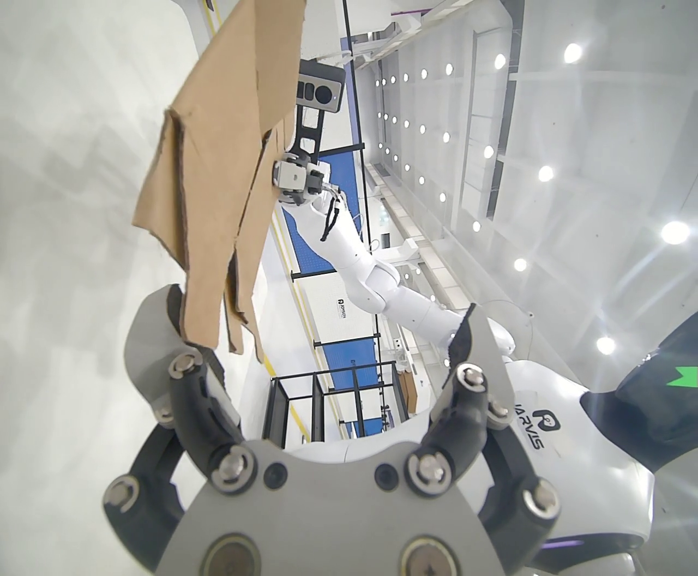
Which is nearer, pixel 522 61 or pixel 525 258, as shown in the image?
pixel 522 61

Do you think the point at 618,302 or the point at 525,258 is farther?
the point at 525,258

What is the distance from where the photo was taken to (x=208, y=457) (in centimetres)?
6.4

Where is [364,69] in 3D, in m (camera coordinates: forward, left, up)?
(5.696, -0.704, 5.061)

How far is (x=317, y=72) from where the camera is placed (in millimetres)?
253

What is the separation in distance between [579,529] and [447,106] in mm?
6179

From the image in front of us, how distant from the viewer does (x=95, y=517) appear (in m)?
0.174

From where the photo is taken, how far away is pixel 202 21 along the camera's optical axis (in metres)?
1.904

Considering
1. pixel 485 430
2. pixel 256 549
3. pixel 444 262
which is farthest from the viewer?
pixel 444 262

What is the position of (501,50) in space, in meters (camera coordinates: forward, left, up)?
(3.360, -2.356, 3.397)

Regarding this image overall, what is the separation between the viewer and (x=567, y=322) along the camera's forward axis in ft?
11.492

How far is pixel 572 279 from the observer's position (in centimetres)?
321.4

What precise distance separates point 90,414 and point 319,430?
215.6 centimetres

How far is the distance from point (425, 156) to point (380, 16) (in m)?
2.911

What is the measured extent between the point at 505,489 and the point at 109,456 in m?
0.278

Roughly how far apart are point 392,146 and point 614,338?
5.885 meters

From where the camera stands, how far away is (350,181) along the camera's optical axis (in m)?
3.016

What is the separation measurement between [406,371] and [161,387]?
2.181m

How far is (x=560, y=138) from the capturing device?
290.3 centimetres

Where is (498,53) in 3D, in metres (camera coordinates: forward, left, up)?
(3.413, -2.346, 3.392)

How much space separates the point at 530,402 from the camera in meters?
0.374

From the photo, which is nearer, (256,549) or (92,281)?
(256,549)

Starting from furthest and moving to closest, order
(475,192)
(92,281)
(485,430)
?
(475,192) > (92,281) > (485,430)
